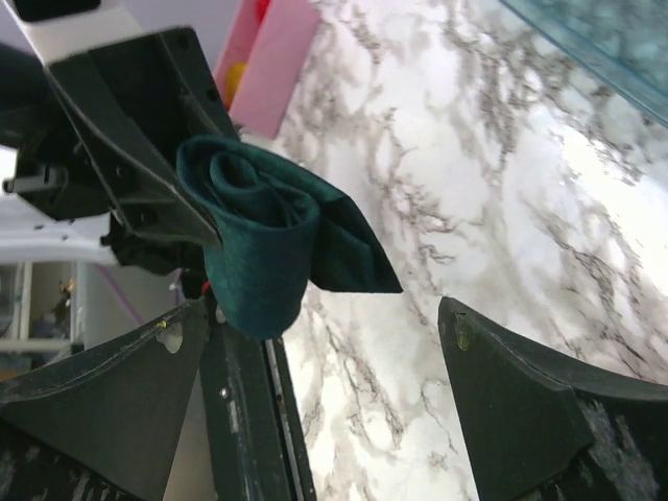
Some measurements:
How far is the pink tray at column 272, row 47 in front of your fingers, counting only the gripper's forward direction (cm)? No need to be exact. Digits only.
41
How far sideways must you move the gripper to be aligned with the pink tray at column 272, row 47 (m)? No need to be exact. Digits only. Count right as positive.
-0.07
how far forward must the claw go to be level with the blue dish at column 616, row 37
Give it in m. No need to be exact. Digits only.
0.22
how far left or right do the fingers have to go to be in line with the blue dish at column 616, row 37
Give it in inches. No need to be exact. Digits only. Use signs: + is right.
8
